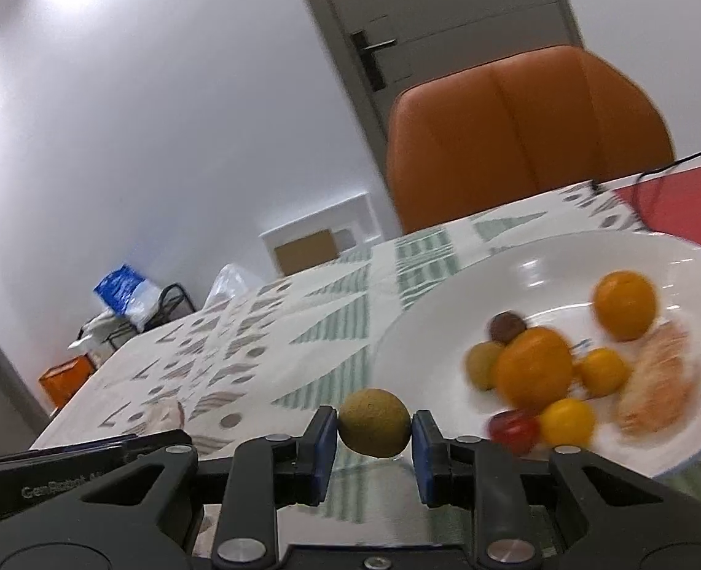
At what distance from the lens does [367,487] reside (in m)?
0.214

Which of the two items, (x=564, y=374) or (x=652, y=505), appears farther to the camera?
(x=564, y=374)

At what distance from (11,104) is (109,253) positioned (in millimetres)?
966

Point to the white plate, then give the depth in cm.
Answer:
(450,334), 27.2 cm

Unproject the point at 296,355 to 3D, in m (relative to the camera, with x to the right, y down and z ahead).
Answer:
(-0.044, 0.056, 0.366)

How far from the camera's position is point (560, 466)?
7.6 centimetres

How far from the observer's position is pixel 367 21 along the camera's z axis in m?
1.426

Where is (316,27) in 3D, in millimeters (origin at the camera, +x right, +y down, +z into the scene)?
(-132, -919, 1457)

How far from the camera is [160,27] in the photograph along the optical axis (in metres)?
1.498

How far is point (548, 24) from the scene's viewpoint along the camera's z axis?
133.0cm

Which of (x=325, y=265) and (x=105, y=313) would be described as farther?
(x=105, y=313)

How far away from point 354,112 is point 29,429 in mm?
2599

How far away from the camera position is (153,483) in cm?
7.9

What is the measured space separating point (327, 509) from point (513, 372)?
0.114m

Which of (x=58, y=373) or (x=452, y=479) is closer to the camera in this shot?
(x=452, y=479)

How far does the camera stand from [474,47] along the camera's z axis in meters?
1.415

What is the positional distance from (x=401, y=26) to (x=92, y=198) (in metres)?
1.504

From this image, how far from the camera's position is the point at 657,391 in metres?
0.157
